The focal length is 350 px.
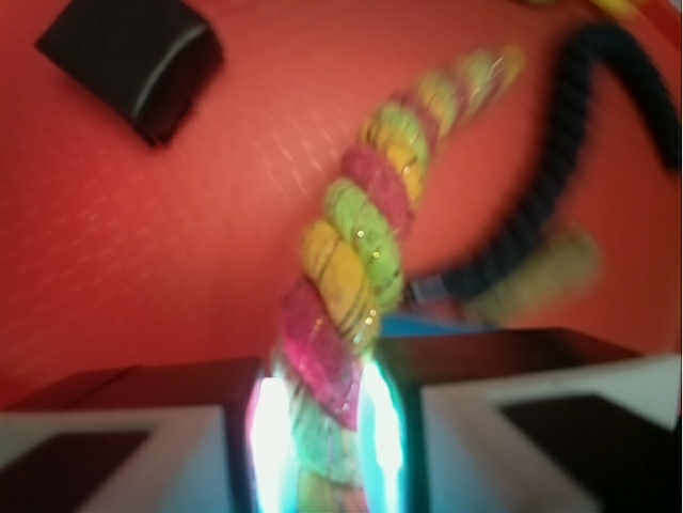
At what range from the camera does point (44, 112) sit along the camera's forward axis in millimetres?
119

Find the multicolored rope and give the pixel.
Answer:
(358, 246)

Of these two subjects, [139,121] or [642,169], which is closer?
[139,121]

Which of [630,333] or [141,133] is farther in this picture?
[630,333]

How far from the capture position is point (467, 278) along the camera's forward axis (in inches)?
4.89

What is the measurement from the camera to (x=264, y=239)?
132mm

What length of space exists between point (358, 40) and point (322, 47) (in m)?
0.01

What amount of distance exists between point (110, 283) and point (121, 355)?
0.090 feet

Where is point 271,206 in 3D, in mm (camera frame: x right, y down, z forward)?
(-20, -20, 131)

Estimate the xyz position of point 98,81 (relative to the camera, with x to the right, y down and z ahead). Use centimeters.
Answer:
(-6.7, -5.3, 9.9)

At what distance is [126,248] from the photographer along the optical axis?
0.13 m

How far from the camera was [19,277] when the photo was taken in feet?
0.40

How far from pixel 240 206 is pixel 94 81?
0.194ft

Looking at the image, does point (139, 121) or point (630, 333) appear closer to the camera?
point (139, 121)

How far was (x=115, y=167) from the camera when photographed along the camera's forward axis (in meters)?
0.12

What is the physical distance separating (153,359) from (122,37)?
0.356 ft

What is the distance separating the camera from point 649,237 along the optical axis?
155 millimetres

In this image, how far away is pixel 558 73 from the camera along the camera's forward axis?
0.430 feet
